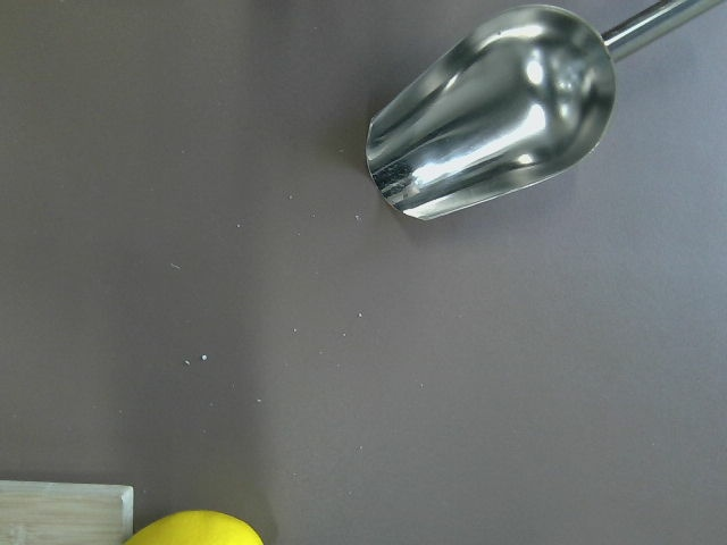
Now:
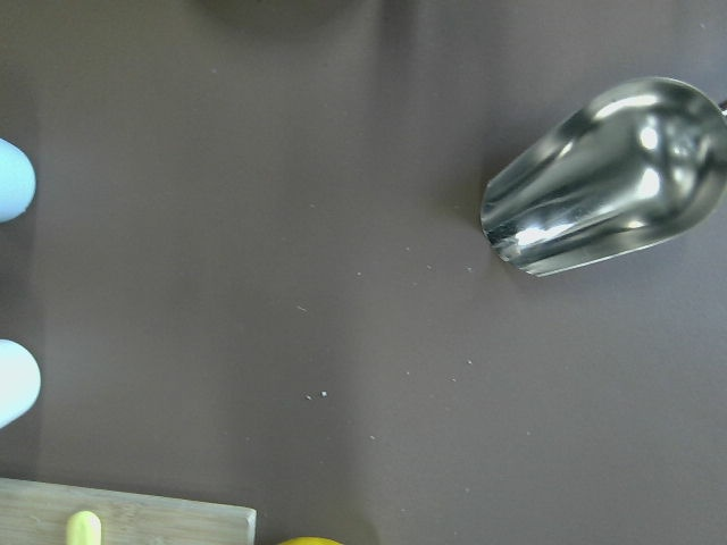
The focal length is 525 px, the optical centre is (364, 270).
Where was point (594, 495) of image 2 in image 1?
[491, 444]
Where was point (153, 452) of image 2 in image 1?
[11, 432]
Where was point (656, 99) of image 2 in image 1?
[540, 30]
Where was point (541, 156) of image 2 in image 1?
[426, 88]
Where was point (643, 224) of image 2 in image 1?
[530, 161]
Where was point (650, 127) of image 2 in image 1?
[535, 61]
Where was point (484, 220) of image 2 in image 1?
[369, 162]
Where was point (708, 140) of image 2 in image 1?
[592, 73]
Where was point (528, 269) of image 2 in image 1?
[415, 213]
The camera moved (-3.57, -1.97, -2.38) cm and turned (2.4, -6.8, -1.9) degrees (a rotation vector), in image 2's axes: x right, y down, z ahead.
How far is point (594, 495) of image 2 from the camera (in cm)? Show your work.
Same point in image 1: (491, 444)
Lens distortion: small
With the camera's turn undone = (491, 444) rotated by (-2.4, 6.8, 1.9) degrees = (555, 481)
Parallax in x = 555 - 594 = -39 px
Pixels from centre = 555 - 364 = 191 px
Depth = (focal length * move right - pixels from centre * move ahead) / parallax = (525 * (-3.57) - 191 * (-2.38)) / (-39) = (-1874.25 - (-454.58)) / (-39) = -1419.67 / (-39) = 36.4 cm
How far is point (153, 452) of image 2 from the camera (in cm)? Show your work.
Same point in image 1: (11, 432)
Lens distortion: small
With the camera's turn undone = (11, 432) rotated by (-2.4, 6.8, 1.9) degrees = (86, 434)
Parallax in x = 86 - 153 = -67 px
Pixels from centre = 86 - 364 = -278 px
Depth = (focal length * move right - pixels from centre * move ahead) / parallax = (525 * (-3.57) - (-278) * (-2.38)) / (-67) = (-1874.25 - 661.64) / (-67) = -2535.89 / (-67) = 37.8 cm
